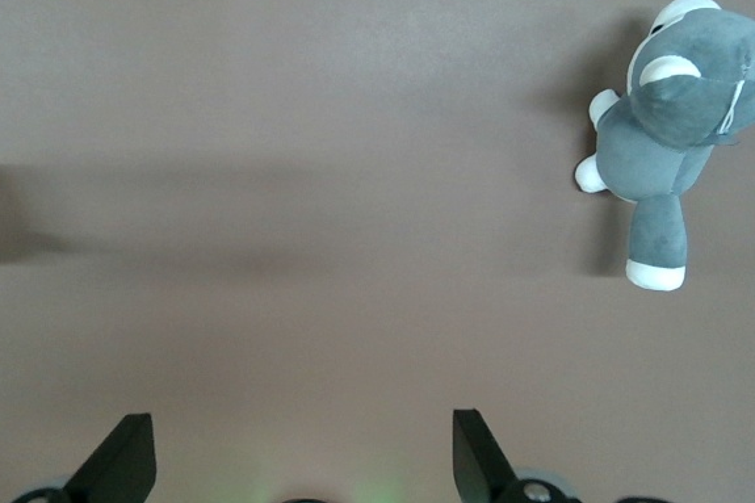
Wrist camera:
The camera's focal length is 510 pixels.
the toy at pixel (690, 100) approach depth from the gripper tips:
25.7cm.
Wrist image vertical direction from the gripper's centerline for the toy at pixel (690, 100):
Up.
the toy at pixel (690, 100) left/right of gripper:
Right.
